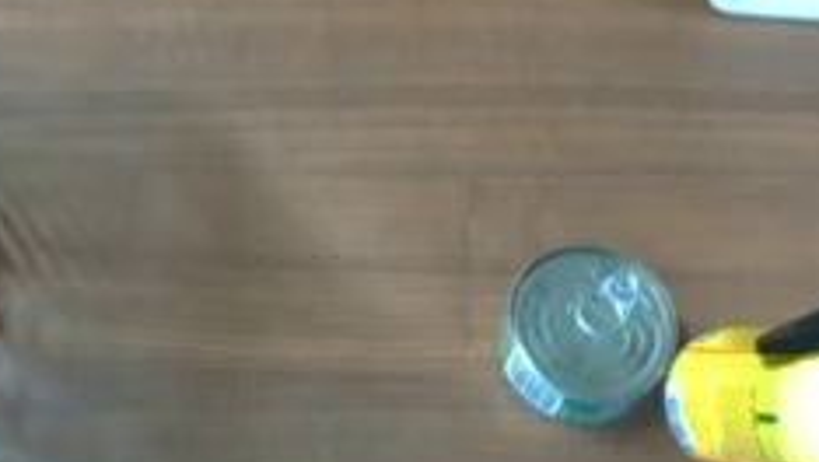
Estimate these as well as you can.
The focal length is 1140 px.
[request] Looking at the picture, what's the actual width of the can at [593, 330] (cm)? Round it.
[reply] ~8 cm.
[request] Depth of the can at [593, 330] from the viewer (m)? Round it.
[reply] ~0.50 m.
